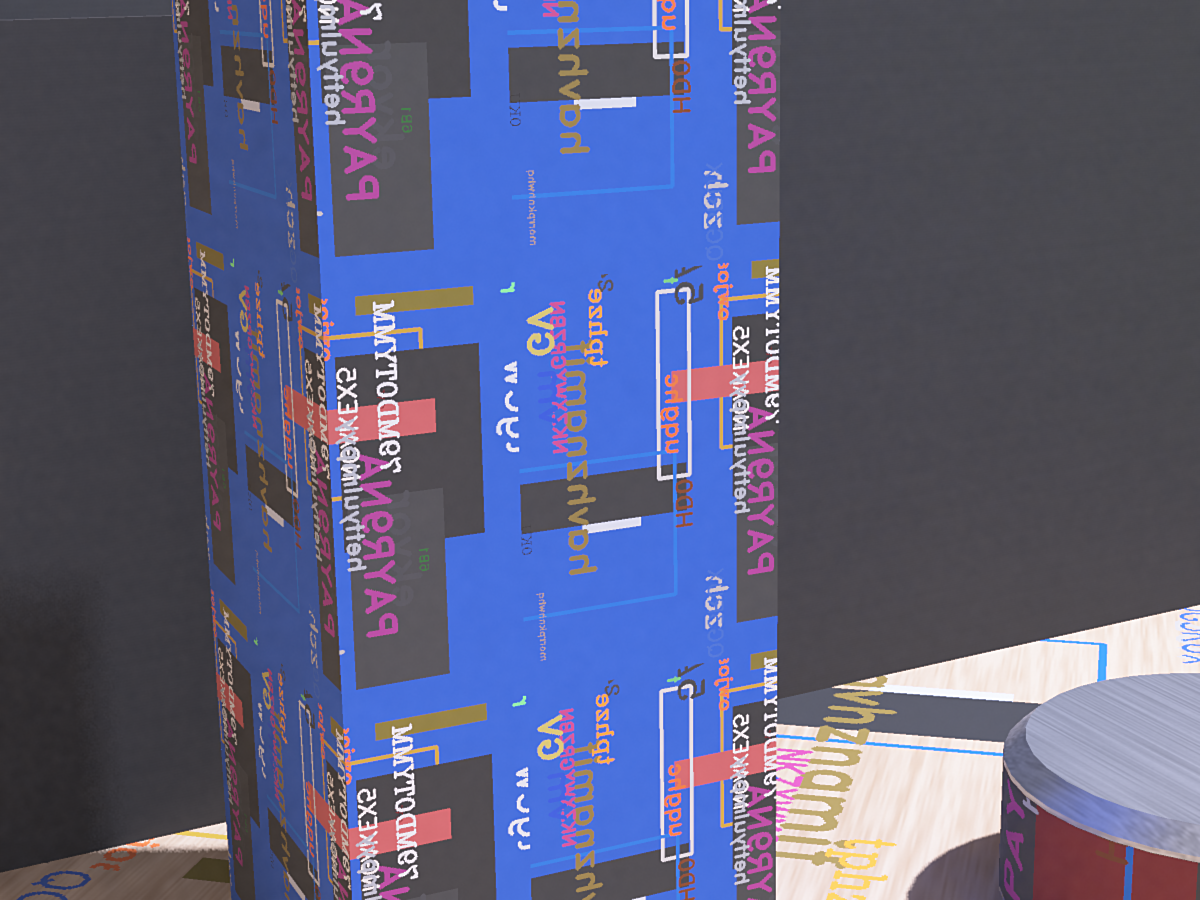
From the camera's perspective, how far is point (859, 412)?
1.584 feet

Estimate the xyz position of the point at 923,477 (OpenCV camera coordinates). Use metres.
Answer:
(0.082, 0.007, 0.497)

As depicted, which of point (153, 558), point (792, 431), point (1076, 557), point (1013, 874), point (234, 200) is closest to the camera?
point (234, 200)

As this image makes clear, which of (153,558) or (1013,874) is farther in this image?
(153,558)

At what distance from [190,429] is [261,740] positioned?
3.38 inches

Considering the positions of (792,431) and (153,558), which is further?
(792,431)

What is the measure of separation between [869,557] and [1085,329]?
0.09m

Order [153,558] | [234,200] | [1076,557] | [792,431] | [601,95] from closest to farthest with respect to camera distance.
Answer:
1. [601,95]
2. [234,200]
3. [153,558]
4. [792,431]
5. [1076,557]

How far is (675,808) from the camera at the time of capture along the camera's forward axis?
1.058 feet

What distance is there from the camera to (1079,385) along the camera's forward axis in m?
0.52

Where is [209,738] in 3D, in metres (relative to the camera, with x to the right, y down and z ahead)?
(-0.083, 0.061, 0.418)

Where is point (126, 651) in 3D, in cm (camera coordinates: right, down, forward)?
(-9.8, 4.2, 40.5)

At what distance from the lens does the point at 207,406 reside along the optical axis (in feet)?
1.14

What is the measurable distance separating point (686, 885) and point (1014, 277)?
226 mm

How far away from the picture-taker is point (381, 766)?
29.8 cm

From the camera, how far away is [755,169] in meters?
0.30

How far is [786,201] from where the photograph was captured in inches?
18.11

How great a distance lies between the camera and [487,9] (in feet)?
0.92

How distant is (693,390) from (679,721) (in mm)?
55

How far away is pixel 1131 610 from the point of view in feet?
1.78

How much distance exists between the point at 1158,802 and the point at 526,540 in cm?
12.5

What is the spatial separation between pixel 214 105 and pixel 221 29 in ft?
0.05
